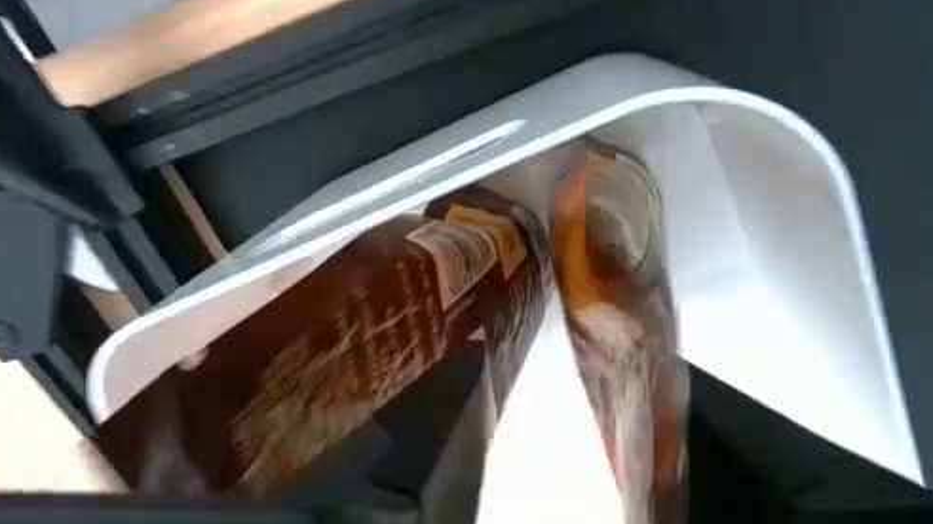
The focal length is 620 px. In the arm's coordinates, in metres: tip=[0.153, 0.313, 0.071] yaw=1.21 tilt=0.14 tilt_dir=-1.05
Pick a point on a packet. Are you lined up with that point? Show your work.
Packet: at (622, 397)
Going straight down, the gripper lands at: (558, 240)
Error right in the image ≈ 0.009 m
Error up in the image ≈ 0.009 m (measured parallel to the ground, though from here the point appears below the landing spot)
Image right, in the arm's axes = (cos(yaw), sin(yaw)) = (cos(1.21), sin(1.21)) = (0.353, 0.936)
Image up, in the arm's axes = (-sin(yaw), cos(yaw)) = (-0.936, 0.353)
Move = error right × image right + error up × image up = 0.009 × (0.353, 0.936) + 0.009 × (-0.936, 0.353) = (-0.005, 0.012) m
New position = tip + move = (0.153, 0.313) + (-0.005, 0.012) = (0.148, 0.325) m
Length of the move = √((-0.005)² + 0.012²) = 0.013 m
Lined up (within 0.02 m)? 0.013 < 0.02, so yes
